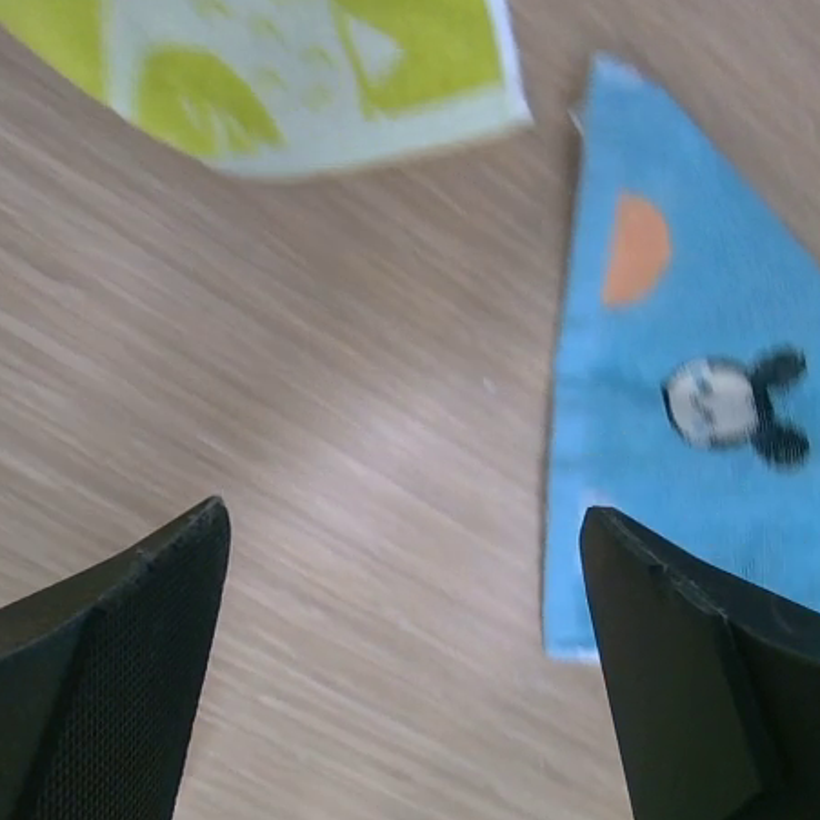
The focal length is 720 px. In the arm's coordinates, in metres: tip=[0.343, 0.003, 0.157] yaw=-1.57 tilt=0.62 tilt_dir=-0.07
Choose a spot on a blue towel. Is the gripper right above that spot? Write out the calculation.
Blue towel: at (735, 410)
Spot straight below the gripper: (396, 383)
Error right in the picture ≈ 0.141 m
Error up in the picture ≈ -0.012 m
Picture right, in the arm's axes = (cos(yaw), sin(yaw)) = (cos(-1.57), sin(-1.57)) = (0.001, -1.000)
Picture up, in the arm's axes = (-sin(yaw), cos(yaw)) = (1.000, 0.001)
Move = error right × picture right + error up × picture up = 0.141 × (0.001, -1.000) + (-0.012) × (1.000, 0.001) = (-0.012, -0.141) m
New position = tip + move = (0.343, 0.003) + (-0.012, -0.141) = (0.331, -0.138) m
Length of the move = √((-0.012)² + (-0.141)²) = 0.142 m
Lined up (within 0.02 m)? 0.142 ≥ 0.02, so no
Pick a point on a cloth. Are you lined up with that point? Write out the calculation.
Cloth: at (262, 82)
Spot straight below the gripper: (396, 383)
Error right in the picture ≈ -0.046 m
Error up in the picture ≈ 0.108 m
Picture right, in the arm's axes = (cos(yaw), sin(yaw)) = (cos(-1.57), sin(-1.57)) = (0.001, -1.000)
Picture up, in the arm's axes = (-sin(yaw), cos(yaw)) = (1.000, 0.001)
Move = error right × picture right + error up × picture up = -0.046 × (0.001, -1.000) + 0.108 × (1.000, 0.001) = (0.108, 0.046) m
New position = tip + move = (0.343, 0.003) + (0.108, 0.046) = (0.451, 0.049) m
Length of the move = √(0.108² + 0.046²) = 0.117 m
Lined up (within 0.02 m)? 0.117 ≥ 0.02, so no
